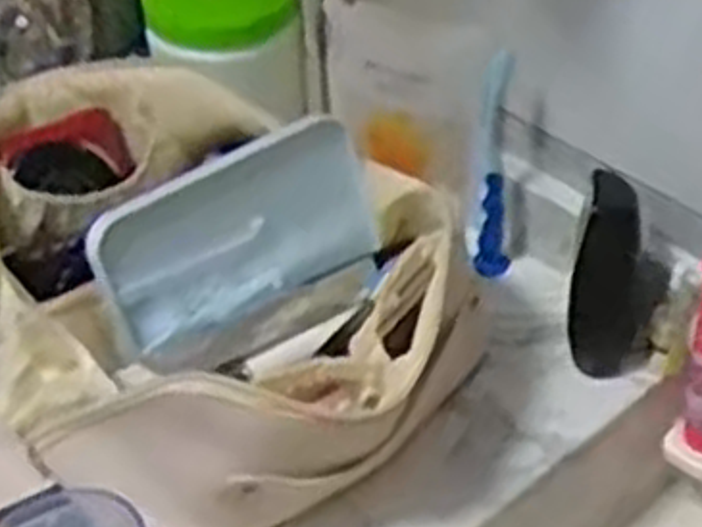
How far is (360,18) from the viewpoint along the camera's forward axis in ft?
2.267

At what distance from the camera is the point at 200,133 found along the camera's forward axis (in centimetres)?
70.2

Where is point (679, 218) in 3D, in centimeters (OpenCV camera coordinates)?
(17.0, -2.4, 64.2)

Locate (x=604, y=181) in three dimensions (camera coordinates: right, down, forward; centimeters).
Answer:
(12.2, -3.9, 60.2)

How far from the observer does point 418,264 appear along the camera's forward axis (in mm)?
587

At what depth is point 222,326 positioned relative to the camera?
25.05 inches

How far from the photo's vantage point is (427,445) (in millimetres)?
622

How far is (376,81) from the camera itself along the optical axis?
69.0 cm

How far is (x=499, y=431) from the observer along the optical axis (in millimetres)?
626

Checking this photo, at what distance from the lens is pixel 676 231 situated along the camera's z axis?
0.645 metres

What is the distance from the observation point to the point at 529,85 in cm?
65.7

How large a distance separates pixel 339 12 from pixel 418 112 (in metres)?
0.069

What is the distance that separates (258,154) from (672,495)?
29.6cm

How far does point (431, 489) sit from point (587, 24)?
0.243 meters

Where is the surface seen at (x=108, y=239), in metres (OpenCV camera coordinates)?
(-0.110, -0.011, 0.599)
